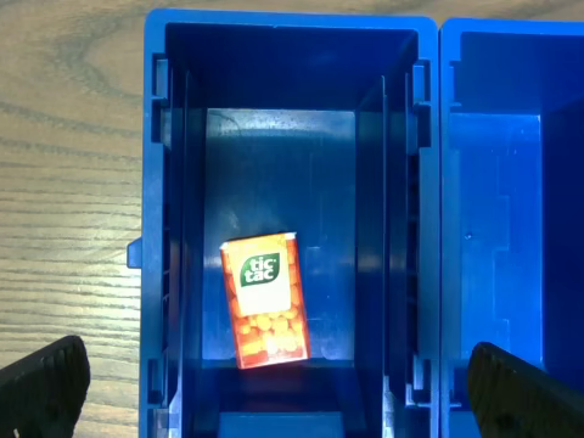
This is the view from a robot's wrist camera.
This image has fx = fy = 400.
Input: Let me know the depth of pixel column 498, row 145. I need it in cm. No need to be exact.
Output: That's 22 cm.
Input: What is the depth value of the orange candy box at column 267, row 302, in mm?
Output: Approximately 189 mm.
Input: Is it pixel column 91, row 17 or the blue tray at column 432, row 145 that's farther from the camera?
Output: Pixel column 91, row 17, I'd say.
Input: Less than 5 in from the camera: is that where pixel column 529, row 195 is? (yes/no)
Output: no
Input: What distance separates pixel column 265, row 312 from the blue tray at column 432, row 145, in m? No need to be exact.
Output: 0.11 m or so.
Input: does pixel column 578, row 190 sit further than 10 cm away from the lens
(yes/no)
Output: yes
